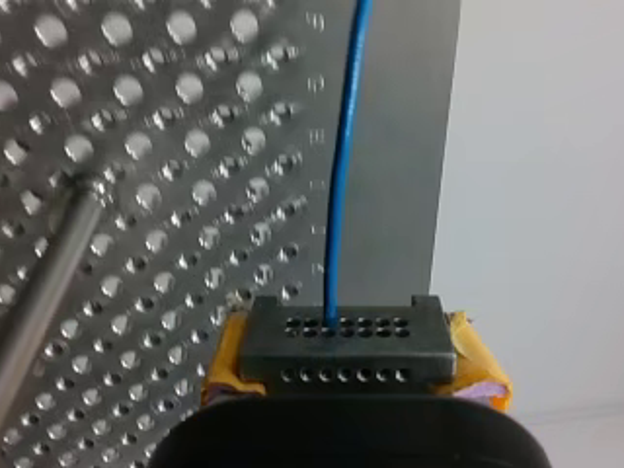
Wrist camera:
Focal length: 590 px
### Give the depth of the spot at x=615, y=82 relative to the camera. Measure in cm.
Approximately 91.3 centimetres

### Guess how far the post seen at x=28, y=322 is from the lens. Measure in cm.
Approximately 15.1 centimetres

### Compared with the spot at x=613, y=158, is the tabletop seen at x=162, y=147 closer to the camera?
Yes

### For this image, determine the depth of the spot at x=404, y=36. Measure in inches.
Approximately 7.9 inches

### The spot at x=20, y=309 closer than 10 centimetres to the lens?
No

